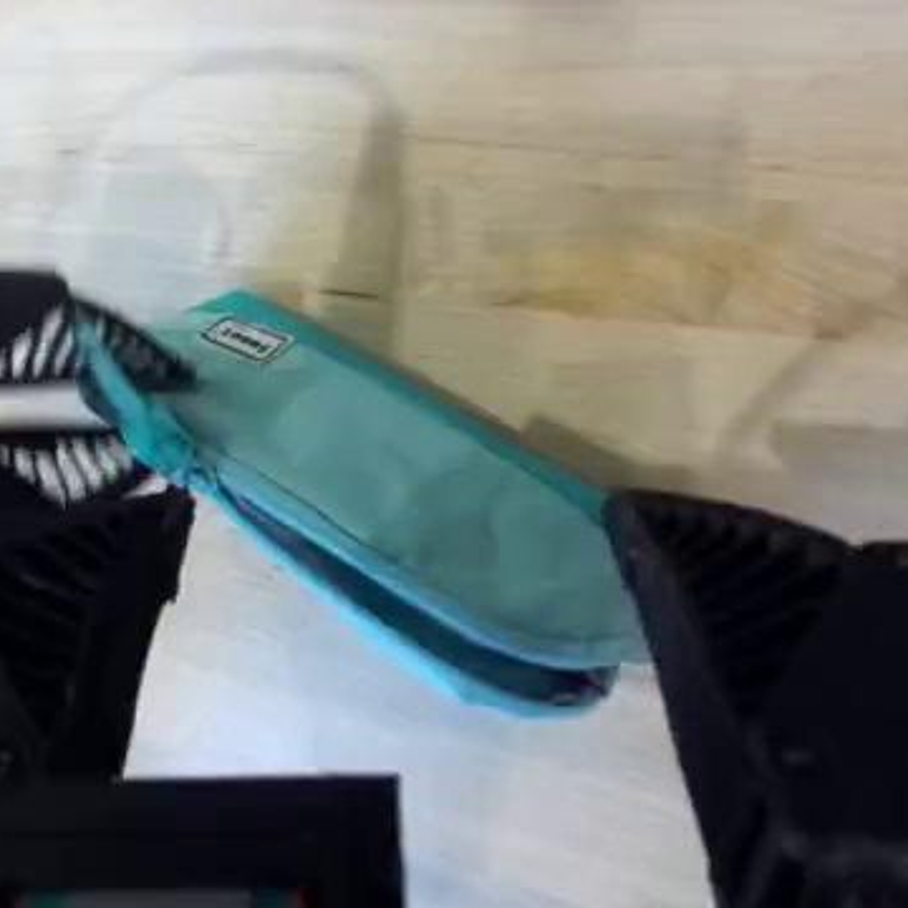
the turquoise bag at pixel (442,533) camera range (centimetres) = 30.2
